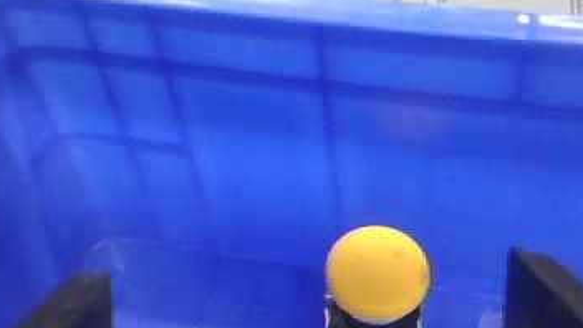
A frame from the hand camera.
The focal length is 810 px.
the yellow button at pixel <378, 274> offset from the jaw tips along pointing direction: 6.0 in.
the yellow button at pixel <378, 274> L-R distance from jaws: 1.1 in right.
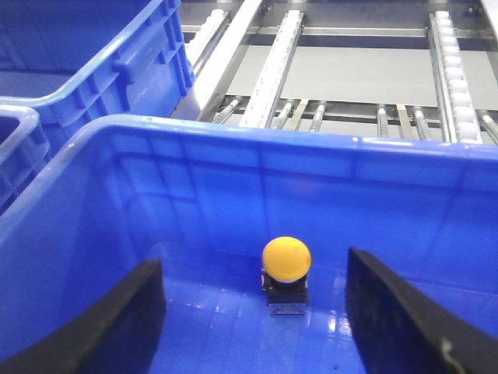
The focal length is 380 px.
the yellow button at pixel <287, 269> offset from the jaw tips along pointing direction: 5.7 in.
the yellow button at pixel <287, 269> L-R distance from jaws: 1.1 in right.
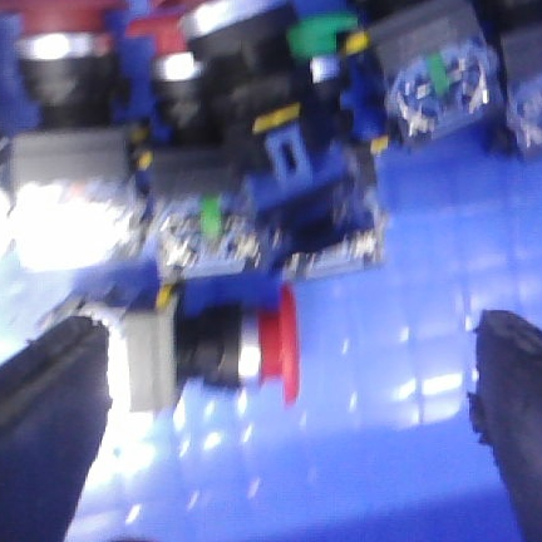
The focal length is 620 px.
the red button at pixel <230, 346> offset from the jaw tips along pointing direction: 2.5 in.
the red button at pixel <230, 346> L-R distance from jaws: 0.6 in left.
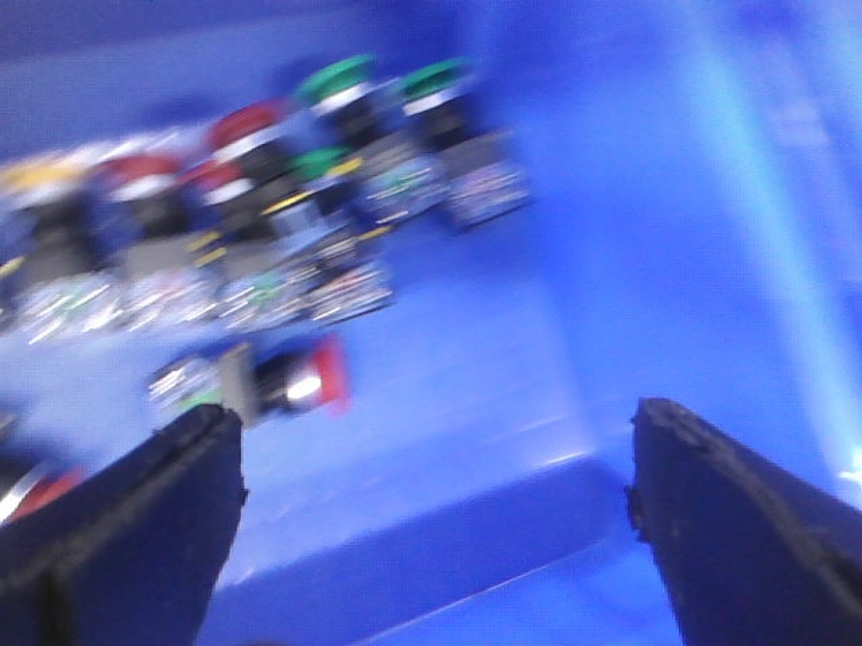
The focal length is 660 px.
the red button at pixel <290, 381> offset from the jaw tips along pointing direction: 6.3 in.
the red button at pixel <290, 381> L-R distance from jaws: 2.3 in left.
